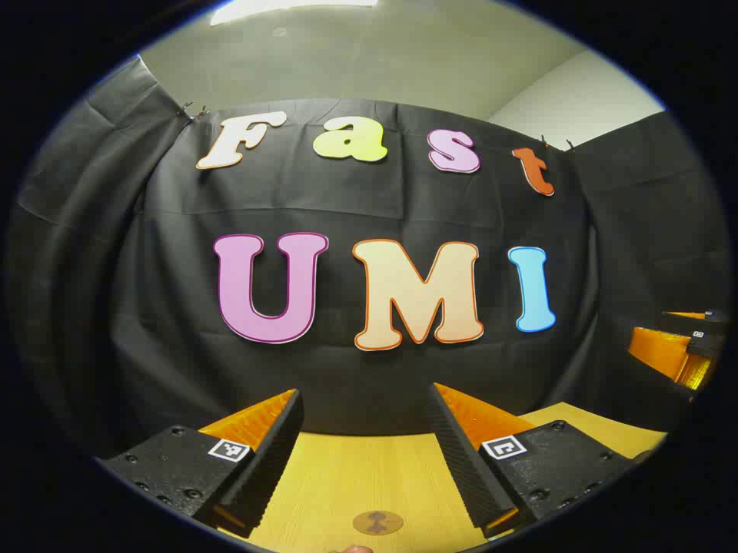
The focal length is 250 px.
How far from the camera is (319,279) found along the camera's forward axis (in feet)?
1.879

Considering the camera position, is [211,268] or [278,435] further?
[211,268]

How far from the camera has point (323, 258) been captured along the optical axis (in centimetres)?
58.0

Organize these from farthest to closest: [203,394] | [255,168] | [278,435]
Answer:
1. [255,168]
2. [203,394]
3. [278,435]

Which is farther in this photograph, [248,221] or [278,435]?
[248,221]

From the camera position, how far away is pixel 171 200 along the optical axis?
0.542 meters

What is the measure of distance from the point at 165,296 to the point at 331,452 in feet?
2.082

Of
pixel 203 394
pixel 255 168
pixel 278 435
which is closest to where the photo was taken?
pixel 278 435

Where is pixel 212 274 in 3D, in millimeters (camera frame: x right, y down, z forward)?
(-408, -8, 550)

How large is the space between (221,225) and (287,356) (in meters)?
0.436

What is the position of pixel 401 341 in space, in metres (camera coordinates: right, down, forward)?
(0.079, 0.176, 0.567)

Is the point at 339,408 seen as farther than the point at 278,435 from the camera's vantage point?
Yes

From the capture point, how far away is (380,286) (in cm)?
58.0

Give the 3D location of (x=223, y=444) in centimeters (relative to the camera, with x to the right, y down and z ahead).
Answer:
(-5.4, 7.1, 5.8)

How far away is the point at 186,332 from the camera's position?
50.9cm

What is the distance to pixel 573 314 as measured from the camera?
58.8 cm

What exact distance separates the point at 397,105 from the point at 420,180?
414 millimetres

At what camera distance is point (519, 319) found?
0.579 metres

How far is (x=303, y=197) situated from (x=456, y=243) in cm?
42.1

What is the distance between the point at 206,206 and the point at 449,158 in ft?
2.473

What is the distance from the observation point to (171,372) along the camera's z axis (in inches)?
18.35

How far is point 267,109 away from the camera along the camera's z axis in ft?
2.145

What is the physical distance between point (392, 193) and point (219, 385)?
0.760 m
